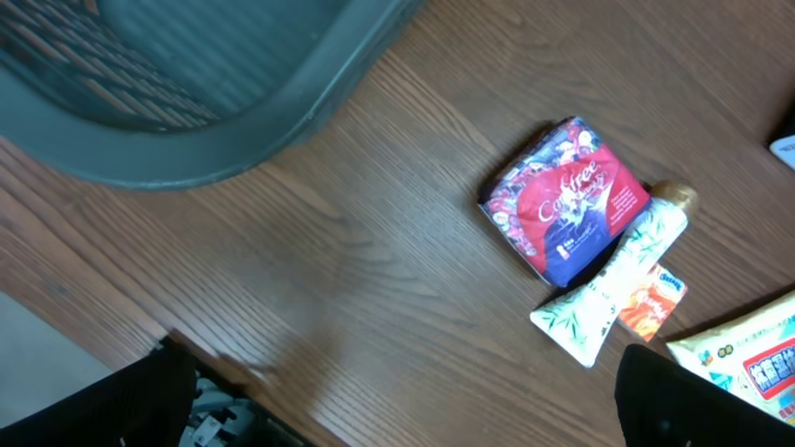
Based on the photo, the length of the orange packet is estimated at 2.9 inches.
Relative to the camera, the orange packet sits at a depth of 16.7 inches.
